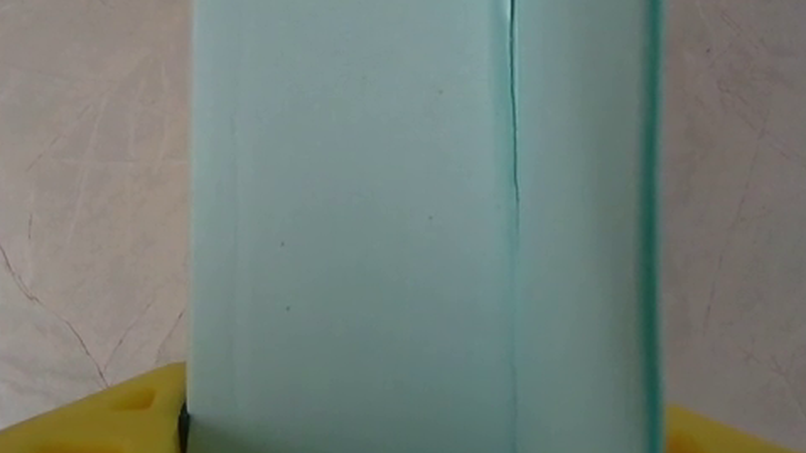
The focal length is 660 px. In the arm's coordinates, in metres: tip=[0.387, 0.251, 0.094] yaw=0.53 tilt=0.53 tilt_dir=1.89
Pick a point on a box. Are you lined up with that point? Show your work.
Box: pixel (356, 83)
Going straight down, the gripper lands at: (358, 403)
Offset right in the image ≈ -0.003 m
Offset up in the image ≈ 0.041 m
Image right, in the arm's axes = (cos(yaw), sin(yaw)) = (cos(0.53), sin(0.53)) = (0.863, 0.506)
Image up, in the arm's axes = (-sin(yaw), cos(yaw)) = (-0.506, 0.863)
Move = offset right × image right + offset up × image up = -0.003 × (0.863, 0.506) + 0.041 × (-0.506, 0.863) = (-0.023, 0.034) m
Goal = tip + move = (0.387, 0.251) + (-0.023, 0.034) = (0.364, 0.285) m
Distance to move = √((-0.023)² + 0.034²) = 0.041 m
Lined up (within 0.02 m)? 0.041 ≥ 0.02, so no
